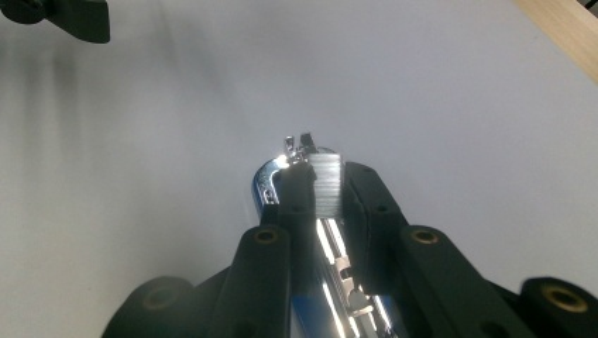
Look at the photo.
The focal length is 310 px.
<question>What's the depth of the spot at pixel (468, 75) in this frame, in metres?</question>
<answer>0.242 metres</answer>
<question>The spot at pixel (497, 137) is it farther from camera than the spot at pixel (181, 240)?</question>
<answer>yep</answer>
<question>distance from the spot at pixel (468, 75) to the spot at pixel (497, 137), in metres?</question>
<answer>0.059 metres</answer>
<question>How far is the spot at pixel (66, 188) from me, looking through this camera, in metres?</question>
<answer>0.189 metres</answer>
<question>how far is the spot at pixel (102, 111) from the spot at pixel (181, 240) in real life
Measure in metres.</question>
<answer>0.117 metres</answer>
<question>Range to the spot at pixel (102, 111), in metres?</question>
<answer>0.218 metres</answer>
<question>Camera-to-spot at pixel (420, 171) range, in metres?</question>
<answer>0.200 metres</answer>
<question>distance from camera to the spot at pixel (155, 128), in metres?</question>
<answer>0.212 metres</answer>
